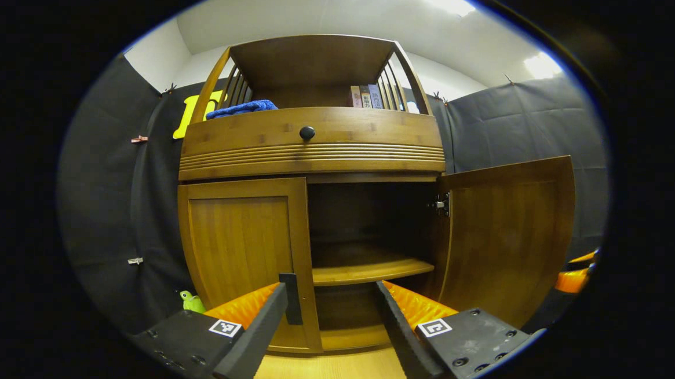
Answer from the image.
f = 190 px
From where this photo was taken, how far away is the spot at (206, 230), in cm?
29.5
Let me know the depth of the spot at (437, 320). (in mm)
63
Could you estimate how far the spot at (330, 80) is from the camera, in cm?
72.8
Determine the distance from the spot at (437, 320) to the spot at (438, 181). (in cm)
33.7
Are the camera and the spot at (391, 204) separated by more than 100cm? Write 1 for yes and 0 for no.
0
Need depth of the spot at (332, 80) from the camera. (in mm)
722
